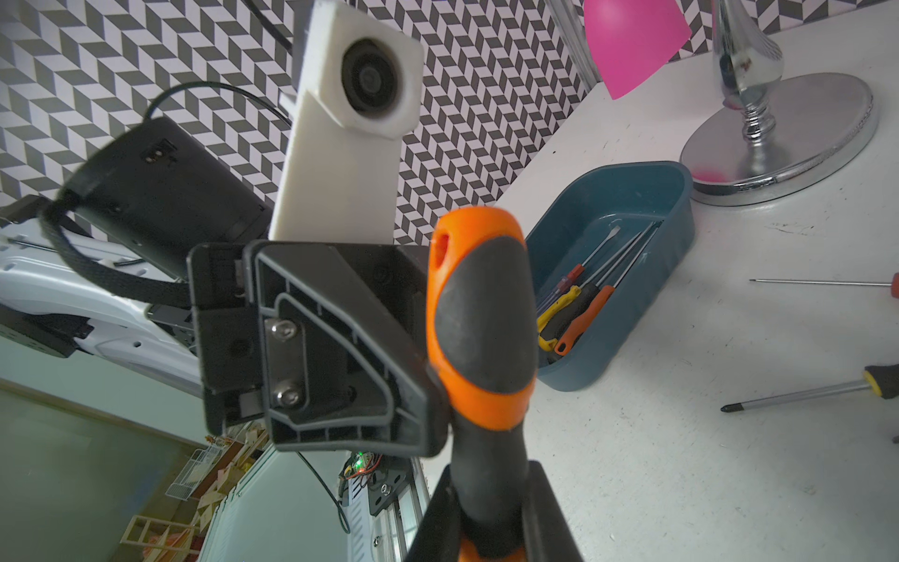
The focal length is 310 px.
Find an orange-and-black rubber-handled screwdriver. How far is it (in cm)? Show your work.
Location: (472, 268)
Edge pixels: (443, 385), (534, 382)
Apparent span = √((534 − 443)² + (385 − 382)²) = 91 px
Real span ≈ 1.8 cm
Depth = focal length × real span / apparent span = 310 × 1.8 / 91 = 6.1 cm
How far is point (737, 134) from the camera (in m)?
0.315
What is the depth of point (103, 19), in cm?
39.4
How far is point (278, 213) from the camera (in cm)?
11.1
